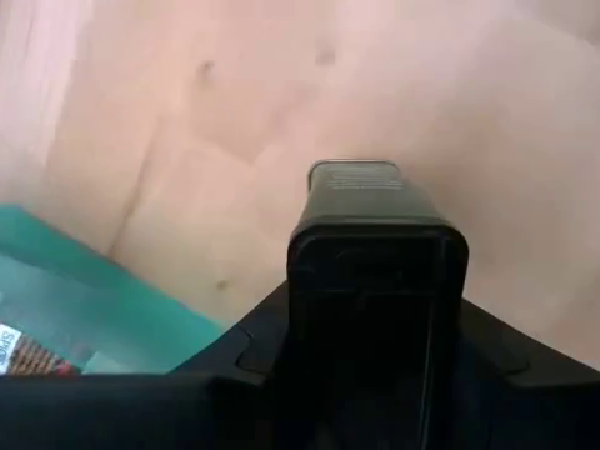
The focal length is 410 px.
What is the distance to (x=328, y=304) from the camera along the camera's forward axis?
7.5 centimetres

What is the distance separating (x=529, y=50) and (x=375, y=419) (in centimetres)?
13.0

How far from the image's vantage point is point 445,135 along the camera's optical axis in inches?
5.86

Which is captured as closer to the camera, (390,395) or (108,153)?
(390,395)

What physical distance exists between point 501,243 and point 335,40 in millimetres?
100

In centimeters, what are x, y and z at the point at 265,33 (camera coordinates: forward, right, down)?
(15.8, -1.3, -7.4)

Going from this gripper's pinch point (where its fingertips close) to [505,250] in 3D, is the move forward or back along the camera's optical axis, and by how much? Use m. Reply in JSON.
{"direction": "forward", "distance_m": 0.044}

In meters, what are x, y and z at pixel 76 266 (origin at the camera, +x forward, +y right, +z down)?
(0.190, -0.102, 0.019)

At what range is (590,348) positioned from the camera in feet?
0.500

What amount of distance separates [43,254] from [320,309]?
0.164 meters

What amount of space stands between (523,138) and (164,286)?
169 mm

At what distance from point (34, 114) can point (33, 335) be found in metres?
0.110

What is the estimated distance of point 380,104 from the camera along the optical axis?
0.500 feet

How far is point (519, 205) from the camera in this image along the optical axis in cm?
14.7

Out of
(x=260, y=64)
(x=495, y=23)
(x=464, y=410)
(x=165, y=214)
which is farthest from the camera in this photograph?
(x=165, y=214)

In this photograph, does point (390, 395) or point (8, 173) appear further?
point (8, 173)

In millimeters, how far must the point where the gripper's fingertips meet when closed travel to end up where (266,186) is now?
79

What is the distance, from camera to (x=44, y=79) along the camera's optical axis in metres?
0.190

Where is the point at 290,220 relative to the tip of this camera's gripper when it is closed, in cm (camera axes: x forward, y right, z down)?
(6.5, -1.9, -2.2)

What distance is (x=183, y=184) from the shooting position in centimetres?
18.4

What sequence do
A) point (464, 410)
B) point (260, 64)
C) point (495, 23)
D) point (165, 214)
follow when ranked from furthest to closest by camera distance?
point (165, 214) > point (260, 64) > point (495, 23) > point (464, 410)

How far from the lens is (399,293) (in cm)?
7.3

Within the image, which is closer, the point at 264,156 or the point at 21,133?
the point at 264,156

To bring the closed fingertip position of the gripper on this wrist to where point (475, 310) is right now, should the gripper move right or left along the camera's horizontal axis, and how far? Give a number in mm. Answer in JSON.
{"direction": "right", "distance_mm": 21}

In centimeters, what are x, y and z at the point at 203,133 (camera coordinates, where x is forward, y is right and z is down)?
(17.5, -4.1, -3.9)

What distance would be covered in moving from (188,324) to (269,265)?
0.048m

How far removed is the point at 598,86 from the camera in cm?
13.2
